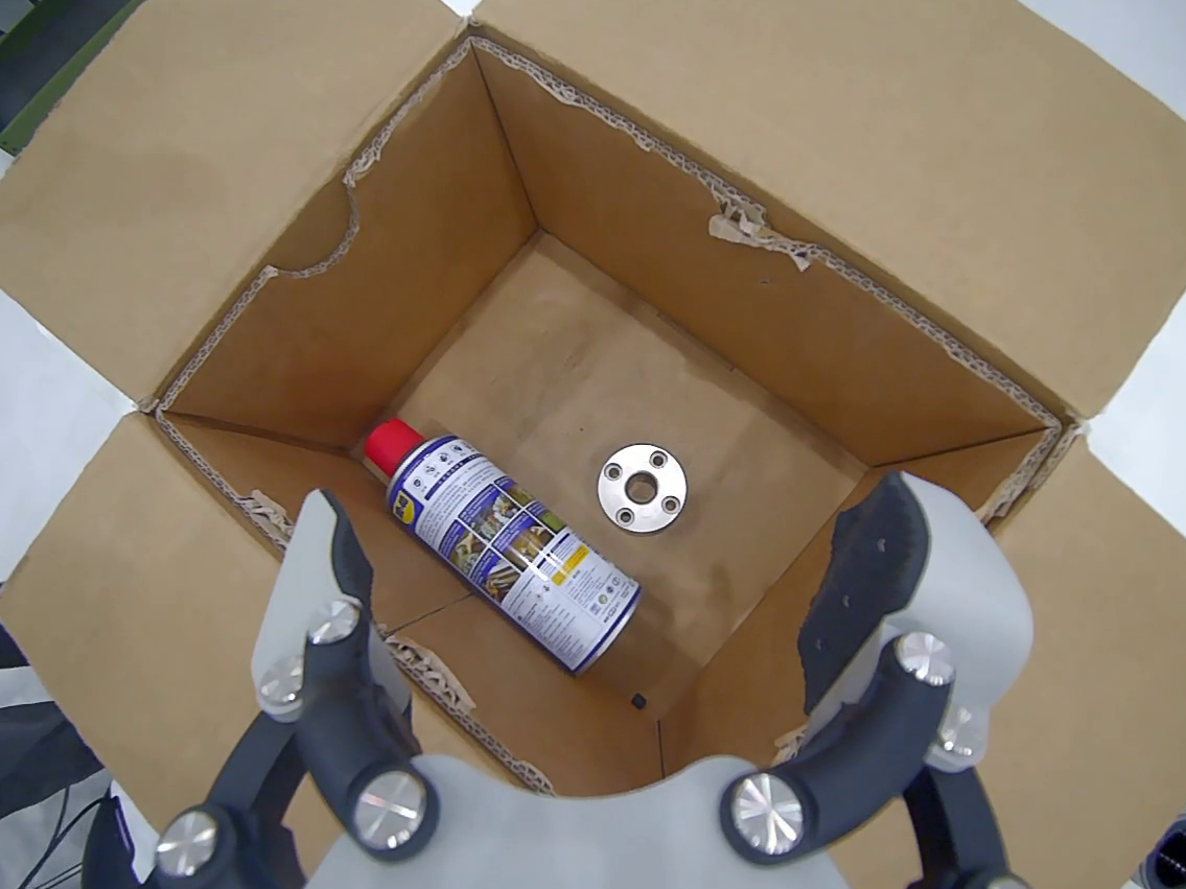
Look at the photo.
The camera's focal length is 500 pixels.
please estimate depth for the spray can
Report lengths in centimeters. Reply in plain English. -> It's about 28 cm away.
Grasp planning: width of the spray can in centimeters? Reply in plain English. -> Probably around 6 cm.
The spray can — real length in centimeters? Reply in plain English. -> That's around 19 cm.
